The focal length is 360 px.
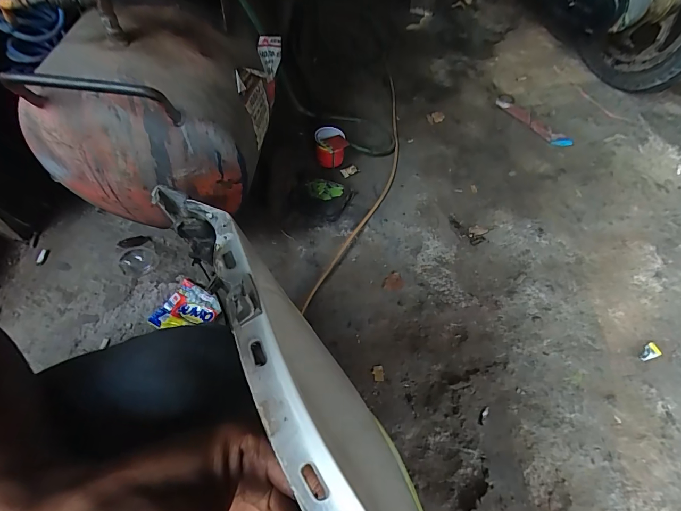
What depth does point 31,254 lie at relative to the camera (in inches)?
28.03

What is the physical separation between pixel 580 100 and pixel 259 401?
133.1 cm

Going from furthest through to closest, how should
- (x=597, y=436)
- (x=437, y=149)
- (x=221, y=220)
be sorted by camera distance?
(x=437, y=149) → (x=597, y=436) → (x=221, y=220)

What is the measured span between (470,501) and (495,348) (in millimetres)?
249

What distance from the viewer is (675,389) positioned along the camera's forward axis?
0.63 metres

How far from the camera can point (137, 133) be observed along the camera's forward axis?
17.22 inches

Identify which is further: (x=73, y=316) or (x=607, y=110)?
(x=607, y=110)

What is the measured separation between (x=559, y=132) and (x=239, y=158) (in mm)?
942

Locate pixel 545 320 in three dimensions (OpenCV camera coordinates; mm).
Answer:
(395, 125, 701)

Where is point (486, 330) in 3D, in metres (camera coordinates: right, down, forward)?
(0.275, 0.142, 0.685)

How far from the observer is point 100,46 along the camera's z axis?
0.42 m

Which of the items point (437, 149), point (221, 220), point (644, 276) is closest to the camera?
point (221, 220)

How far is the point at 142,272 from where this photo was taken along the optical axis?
0.71 m

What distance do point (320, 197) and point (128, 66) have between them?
46.6 cm

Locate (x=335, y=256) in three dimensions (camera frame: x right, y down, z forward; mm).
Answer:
(-11, 2, 777)

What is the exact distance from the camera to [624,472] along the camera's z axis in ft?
1.83

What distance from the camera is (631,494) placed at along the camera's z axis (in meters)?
0.54

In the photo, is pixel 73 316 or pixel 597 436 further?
pixel 73 316

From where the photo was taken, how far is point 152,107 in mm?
413

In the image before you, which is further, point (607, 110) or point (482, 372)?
point (607, 110)

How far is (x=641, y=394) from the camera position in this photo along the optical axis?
625 millimetres

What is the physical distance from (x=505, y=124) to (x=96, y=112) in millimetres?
998

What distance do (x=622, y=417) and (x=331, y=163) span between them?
2.473ft
